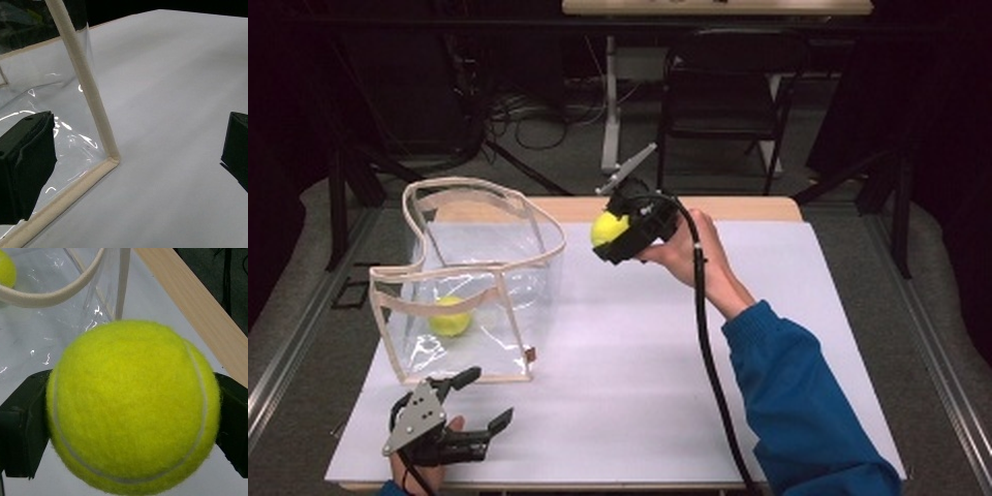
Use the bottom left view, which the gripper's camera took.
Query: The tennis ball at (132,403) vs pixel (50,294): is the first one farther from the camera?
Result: No.
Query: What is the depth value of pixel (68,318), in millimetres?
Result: ~345 mm.
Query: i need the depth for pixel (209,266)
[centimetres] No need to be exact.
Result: ~140 cm.
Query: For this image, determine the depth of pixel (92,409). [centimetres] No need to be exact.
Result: ~7 cm.
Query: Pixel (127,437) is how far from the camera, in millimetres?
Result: ~66 mm.
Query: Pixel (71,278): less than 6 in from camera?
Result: No.
